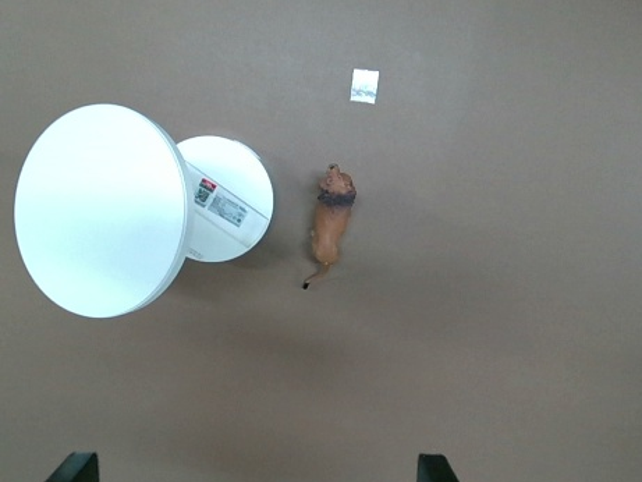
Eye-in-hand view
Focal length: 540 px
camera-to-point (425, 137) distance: 53.1 cm
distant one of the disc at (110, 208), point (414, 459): point (414, 459)
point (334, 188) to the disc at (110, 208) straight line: 22.0 cm
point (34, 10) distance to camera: 49.2 cm
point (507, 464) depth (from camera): 59.6 cm
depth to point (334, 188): 46.1 cm
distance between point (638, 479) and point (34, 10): 79.4 cm
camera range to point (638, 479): 60.7 cm
